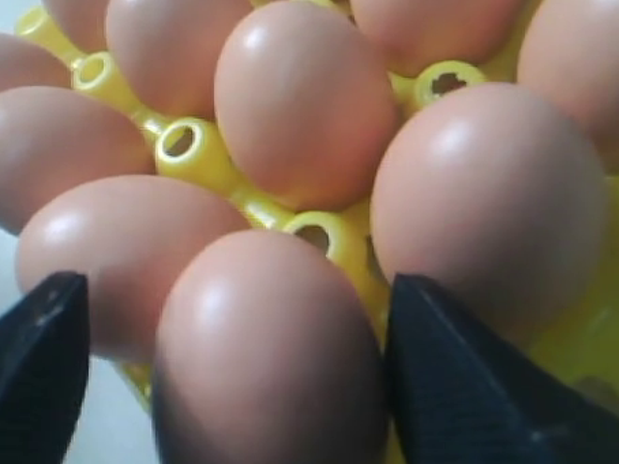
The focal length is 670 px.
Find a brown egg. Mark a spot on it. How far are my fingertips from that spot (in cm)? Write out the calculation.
Where the fingertips would meet: at (243, 320), depth ≈ 12.0 cm
Brown egg: at (267, 393), depth ≈ 9.8 cm
Ahead = object depth - fingertip depth = 9.8 - 12.0 = -2.2 cm
Right of the fingertips ≈ 0.4 cm
Down from the fingertips ≈ 0.5 cm
Straight-line distance = √(ahead² + right² + down²) = √((-2.2)² + 0.4² + 0.5²) = 2.3 cm
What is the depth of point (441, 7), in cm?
15.4
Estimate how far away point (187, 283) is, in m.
0.114
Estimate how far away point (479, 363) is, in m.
0.086
